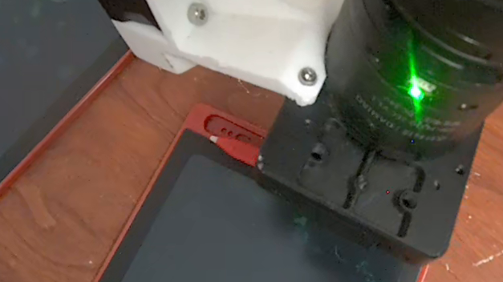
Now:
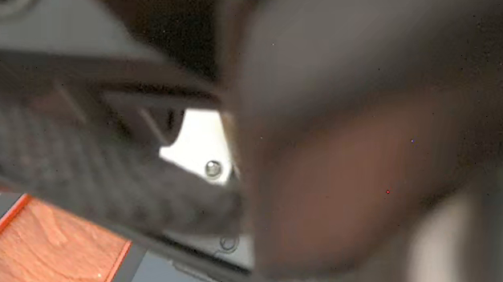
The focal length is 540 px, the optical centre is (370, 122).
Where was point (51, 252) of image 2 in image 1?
[39, 236]
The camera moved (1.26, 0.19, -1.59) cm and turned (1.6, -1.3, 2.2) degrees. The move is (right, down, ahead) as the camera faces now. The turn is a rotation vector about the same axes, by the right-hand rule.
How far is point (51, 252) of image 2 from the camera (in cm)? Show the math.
Match in image 1: (39, 236)
Lens distortion: small, but non-square pixels can throw off triangulation
Depth by eye ~ 27.9 cm
